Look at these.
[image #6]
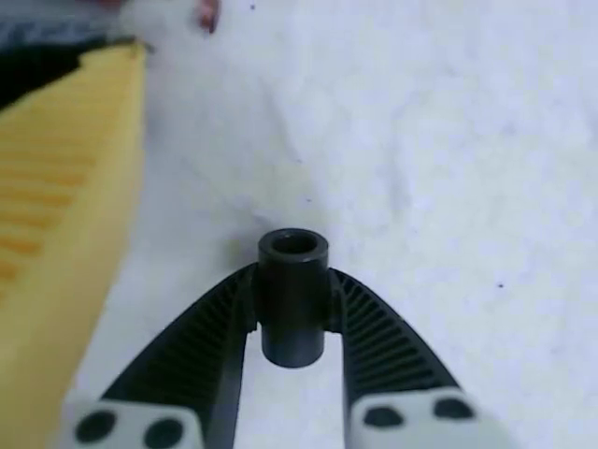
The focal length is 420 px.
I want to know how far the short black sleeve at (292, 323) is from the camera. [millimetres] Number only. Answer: 118
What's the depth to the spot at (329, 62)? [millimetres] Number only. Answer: 113
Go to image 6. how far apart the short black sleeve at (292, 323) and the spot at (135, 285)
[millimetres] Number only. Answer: 54
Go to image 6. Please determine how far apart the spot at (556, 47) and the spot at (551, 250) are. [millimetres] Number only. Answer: 61
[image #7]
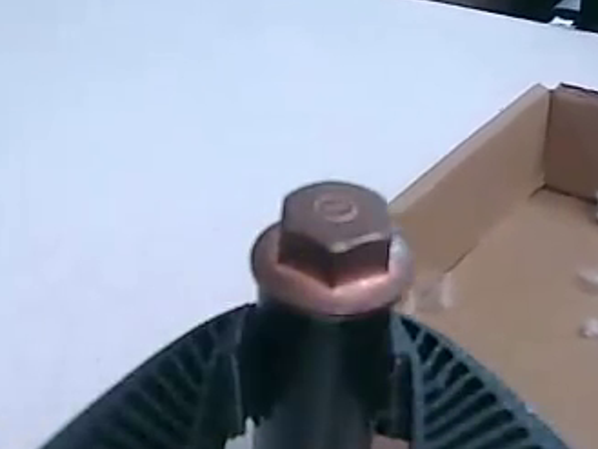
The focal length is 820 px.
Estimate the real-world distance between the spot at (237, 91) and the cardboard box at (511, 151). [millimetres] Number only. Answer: 158
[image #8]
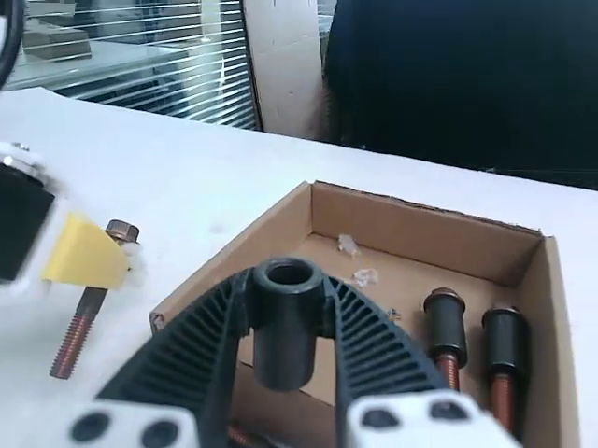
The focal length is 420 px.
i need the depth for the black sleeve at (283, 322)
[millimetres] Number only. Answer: 119
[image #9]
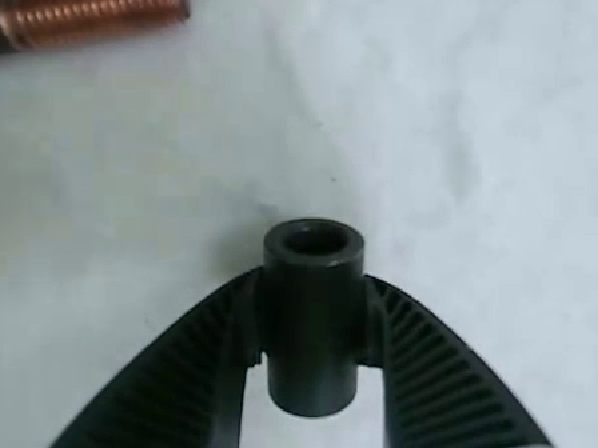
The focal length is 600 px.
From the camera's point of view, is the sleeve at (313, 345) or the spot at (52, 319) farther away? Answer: spot at (52, 319)
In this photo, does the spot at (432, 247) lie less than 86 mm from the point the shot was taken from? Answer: No.
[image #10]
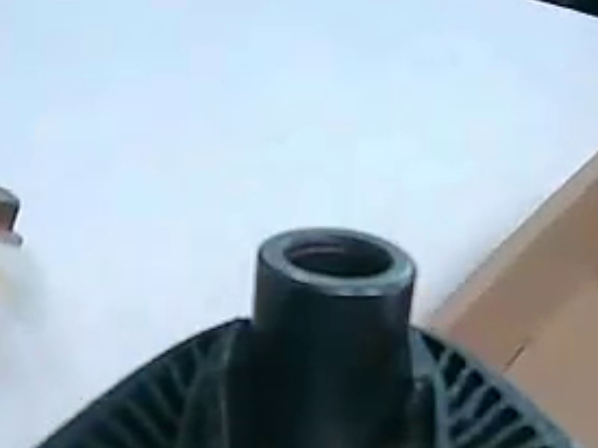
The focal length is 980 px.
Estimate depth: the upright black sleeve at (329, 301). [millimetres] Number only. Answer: 119
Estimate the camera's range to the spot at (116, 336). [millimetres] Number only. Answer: 306
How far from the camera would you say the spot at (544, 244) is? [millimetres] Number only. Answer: 291
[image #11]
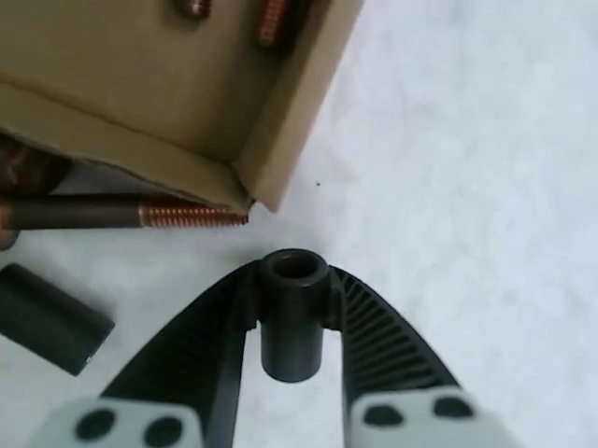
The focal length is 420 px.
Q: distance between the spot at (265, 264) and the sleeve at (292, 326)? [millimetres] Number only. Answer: 19
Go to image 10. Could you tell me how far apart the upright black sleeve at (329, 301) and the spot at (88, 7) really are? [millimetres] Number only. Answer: 404
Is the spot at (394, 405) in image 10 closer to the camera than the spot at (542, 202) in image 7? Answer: Yes.
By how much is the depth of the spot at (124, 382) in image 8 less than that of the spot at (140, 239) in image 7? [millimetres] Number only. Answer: 227
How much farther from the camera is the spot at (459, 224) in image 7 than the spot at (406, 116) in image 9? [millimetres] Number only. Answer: 164
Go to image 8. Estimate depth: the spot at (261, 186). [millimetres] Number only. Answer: 429
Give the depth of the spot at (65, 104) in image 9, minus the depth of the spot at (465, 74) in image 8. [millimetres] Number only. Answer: -471
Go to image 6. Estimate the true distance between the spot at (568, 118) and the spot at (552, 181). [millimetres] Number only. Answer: 18
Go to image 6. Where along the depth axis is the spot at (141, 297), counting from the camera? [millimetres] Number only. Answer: 136
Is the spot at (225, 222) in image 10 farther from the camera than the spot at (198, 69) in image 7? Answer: No.
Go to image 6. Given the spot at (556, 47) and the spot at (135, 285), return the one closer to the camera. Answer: spot at (556, 47)
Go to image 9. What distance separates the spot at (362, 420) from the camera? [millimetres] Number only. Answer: 149
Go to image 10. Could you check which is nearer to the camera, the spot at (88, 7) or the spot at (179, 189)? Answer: spot at (179, 189)
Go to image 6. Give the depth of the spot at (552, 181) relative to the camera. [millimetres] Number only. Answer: 127
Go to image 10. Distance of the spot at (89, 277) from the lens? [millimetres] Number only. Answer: 328
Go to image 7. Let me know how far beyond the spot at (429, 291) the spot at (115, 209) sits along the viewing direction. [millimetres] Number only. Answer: 51
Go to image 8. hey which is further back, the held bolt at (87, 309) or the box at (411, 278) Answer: box
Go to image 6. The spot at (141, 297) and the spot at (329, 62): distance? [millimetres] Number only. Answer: 92
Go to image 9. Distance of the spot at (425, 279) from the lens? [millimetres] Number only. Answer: 133
